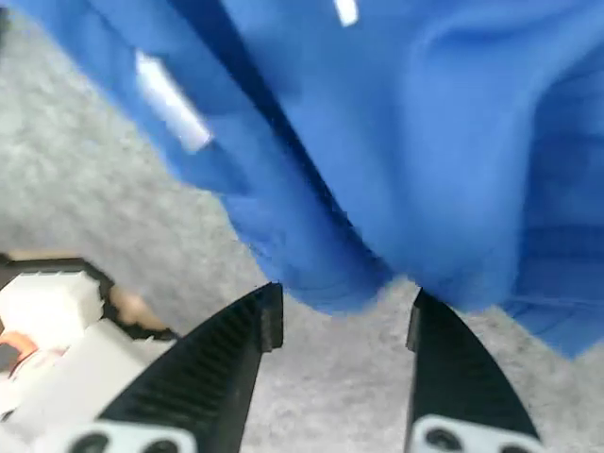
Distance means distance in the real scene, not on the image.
How much distance lies between pixel column 19, row 33 and pixel column 387, row 21, point to point? Round it. Say it as you would aloud.

Five inches

Is the camera closer to pixel column 243, row 276 than to pixel column 387, row 21? True or false?

False

In terms of depth, which comes first from the camera: pixel column 378, row 69 or pixel column 19, row 33?

Pixel column 378, row 69

